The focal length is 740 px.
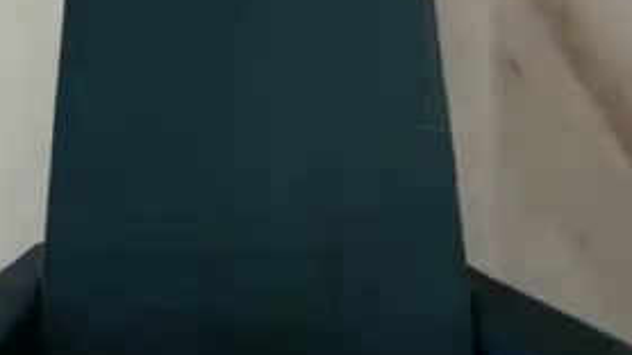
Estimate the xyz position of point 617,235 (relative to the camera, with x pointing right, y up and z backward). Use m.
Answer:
(0.059, -0.011, -0.164)

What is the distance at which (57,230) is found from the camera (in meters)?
0.087

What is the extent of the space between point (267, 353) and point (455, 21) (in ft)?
0.368

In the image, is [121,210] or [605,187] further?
[605,187]

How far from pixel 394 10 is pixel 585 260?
8.2cm

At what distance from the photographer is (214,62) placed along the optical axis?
97 mm

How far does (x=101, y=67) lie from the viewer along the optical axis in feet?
0.311

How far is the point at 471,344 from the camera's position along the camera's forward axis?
0.287 ft

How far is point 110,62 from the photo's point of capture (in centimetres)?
9.5

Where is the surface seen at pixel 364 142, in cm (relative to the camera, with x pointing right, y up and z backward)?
(0.6, 0.4, -9.5)

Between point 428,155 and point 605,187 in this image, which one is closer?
point 428,155

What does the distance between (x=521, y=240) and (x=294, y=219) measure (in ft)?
0.270

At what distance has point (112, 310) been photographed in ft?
0.276

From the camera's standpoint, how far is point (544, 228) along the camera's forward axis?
0.531ft

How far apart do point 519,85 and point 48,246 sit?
4.66 inches

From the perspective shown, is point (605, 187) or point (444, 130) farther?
point (605, 187)

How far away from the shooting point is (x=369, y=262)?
0.090m

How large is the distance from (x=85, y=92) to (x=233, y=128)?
0.80 inches

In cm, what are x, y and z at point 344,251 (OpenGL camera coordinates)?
(0.3, -0.9, -9.0)

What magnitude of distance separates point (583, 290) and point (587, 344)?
0.081m

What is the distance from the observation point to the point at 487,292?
0.094m
